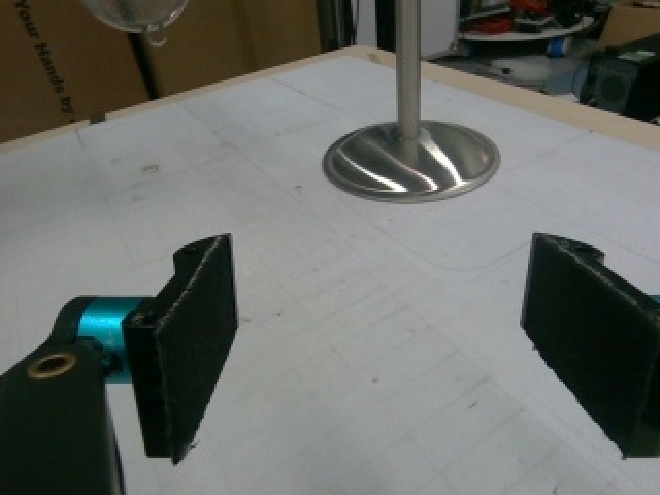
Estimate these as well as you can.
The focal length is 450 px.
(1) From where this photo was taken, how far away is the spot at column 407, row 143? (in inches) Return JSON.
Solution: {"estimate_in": 14.7}
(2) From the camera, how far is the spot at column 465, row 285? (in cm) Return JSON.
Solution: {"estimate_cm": 25.4}
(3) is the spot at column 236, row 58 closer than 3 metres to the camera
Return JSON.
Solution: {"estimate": true}
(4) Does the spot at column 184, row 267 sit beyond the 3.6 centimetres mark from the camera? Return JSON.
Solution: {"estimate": true}
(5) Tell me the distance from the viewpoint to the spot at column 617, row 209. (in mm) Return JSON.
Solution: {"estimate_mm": 293}
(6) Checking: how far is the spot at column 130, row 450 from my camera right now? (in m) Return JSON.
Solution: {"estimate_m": 0.196}
